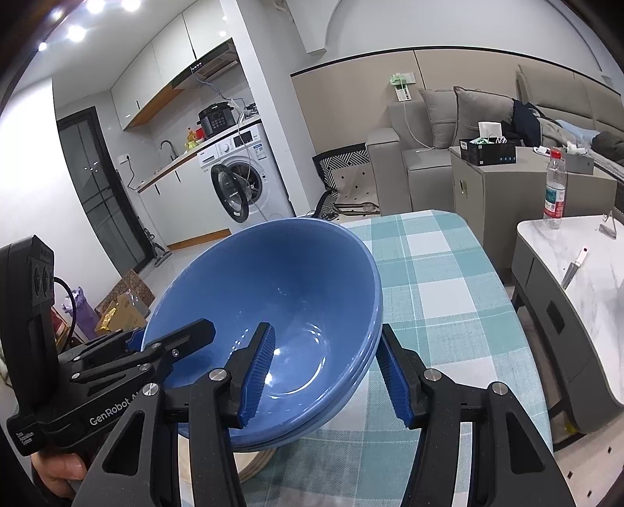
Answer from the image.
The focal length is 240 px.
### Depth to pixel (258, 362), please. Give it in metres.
I'd estimate 0.091 m.

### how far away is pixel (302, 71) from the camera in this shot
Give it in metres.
Roughly 1.467 m from the viewpoint.

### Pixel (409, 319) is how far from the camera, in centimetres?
It's 30.3 cm away.

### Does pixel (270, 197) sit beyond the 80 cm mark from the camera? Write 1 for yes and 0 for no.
1

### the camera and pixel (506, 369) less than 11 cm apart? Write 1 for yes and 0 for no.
0

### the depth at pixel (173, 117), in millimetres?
Depth: 1872 mm.

